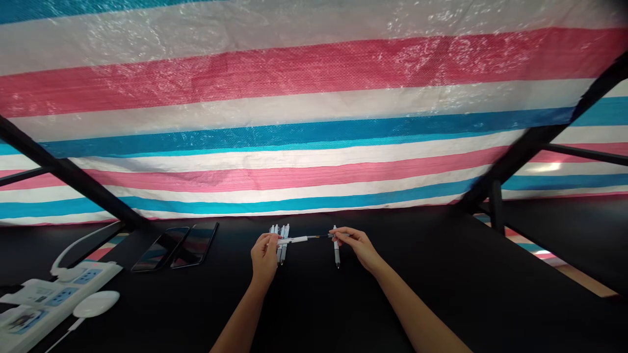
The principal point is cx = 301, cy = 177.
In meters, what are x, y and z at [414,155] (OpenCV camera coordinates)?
(0.258, -0.066, 0.353)

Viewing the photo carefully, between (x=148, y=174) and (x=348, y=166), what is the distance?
47.4 centimetres

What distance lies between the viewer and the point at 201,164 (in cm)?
37.1

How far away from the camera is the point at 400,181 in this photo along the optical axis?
1.344 feet

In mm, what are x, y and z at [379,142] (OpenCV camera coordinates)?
(162, -95, 321)

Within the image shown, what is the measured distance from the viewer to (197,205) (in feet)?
1.515

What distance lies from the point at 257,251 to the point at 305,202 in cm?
19.4

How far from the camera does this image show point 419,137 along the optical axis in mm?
317

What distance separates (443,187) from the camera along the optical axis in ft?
1.566

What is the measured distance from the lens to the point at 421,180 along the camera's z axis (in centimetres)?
42.3

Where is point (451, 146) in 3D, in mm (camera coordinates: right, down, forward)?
(342, -94, 353)

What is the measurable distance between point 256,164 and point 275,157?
0.173ft

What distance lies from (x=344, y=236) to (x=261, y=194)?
0.777ft

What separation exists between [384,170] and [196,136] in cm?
42.5

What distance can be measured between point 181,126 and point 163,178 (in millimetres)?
188

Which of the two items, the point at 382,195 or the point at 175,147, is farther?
the point at 382,195

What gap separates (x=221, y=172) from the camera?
0.374m

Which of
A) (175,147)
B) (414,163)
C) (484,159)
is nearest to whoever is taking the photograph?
(175,147)

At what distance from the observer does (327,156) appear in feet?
1.110

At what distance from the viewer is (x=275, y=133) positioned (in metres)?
0.289

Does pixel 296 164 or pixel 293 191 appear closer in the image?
pixel 296 164

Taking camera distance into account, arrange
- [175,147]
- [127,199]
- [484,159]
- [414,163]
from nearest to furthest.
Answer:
1. [175,147]
2. [414,163]
3. [484,159]
4. [127,199]

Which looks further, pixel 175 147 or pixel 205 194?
pixel 205 194
